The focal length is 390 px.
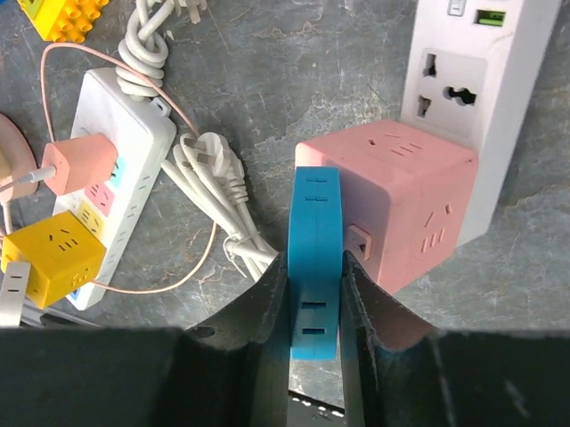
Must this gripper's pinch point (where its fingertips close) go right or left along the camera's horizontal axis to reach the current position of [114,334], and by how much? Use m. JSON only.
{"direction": "left", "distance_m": 0.027}

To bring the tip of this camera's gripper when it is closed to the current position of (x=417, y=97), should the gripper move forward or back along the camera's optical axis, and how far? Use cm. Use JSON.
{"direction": "forward", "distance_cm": 3.5}

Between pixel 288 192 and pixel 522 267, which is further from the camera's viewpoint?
pixel 288 192

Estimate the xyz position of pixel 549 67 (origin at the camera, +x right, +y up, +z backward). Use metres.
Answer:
(0.131, 0.073, -0.179)

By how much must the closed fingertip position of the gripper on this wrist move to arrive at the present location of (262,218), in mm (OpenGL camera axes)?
(-30, 13, -167)

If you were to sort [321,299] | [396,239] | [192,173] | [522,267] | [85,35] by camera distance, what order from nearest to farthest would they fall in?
[321,299] → [396,239] → [522,267] → [192,173] → [85,35]

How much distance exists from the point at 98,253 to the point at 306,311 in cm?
33.1

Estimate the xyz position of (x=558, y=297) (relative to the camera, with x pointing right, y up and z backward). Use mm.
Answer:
(165, -51, -216)

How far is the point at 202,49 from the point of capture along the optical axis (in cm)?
28.4

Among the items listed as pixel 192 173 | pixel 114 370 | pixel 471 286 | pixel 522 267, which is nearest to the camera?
pixel 114 370

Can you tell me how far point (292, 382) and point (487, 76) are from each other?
1.064 feet

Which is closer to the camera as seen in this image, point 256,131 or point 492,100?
point 492,100

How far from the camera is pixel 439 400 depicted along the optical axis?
0.099 ft

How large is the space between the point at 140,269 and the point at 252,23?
0.295 metres

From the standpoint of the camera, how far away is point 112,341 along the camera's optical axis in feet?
0.117

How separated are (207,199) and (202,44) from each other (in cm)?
11.2

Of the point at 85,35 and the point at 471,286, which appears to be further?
the point at 85,35

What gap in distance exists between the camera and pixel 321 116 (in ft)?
0.834

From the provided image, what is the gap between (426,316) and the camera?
269 millimetres

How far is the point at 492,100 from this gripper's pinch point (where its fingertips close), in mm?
101

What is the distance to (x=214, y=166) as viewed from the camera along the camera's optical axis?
0.924ft

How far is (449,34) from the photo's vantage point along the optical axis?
16.1cm

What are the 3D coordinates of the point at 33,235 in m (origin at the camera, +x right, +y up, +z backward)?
(-0.230, -0.020, -0.374)

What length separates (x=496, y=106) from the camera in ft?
0.515

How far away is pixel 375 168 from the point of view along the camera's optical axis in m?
0.149

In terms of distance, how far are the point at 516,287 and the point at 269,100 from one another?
204 mm

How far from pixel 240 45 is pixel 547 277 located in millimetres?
247
